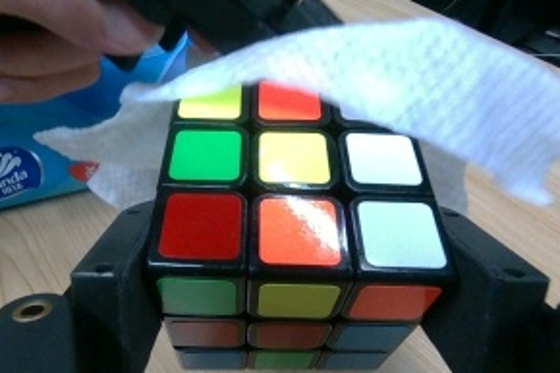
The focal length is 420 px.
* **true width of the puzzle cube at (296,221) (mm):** 48
